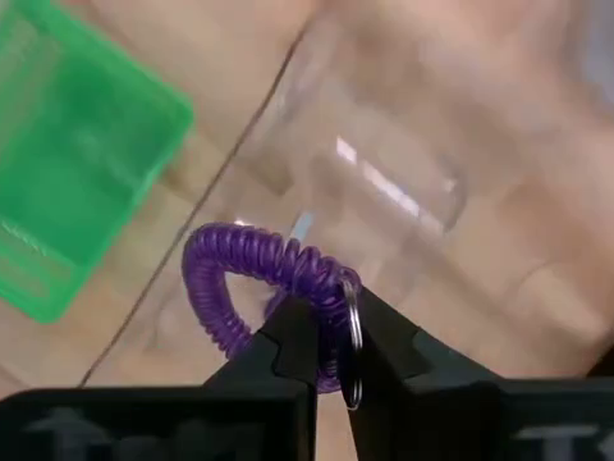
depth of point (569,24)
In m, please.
Around 0.298 meters.

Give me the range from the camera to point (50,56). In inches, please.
About 9.9 inches from the camera.

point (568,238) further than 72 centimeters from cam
nope

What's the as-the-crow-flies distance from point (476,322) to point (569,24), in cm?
roughly 22.4 centimeters

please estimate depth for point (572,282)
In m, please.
It's 0.326 meters away.

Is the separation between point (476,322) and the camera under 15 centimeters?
nope

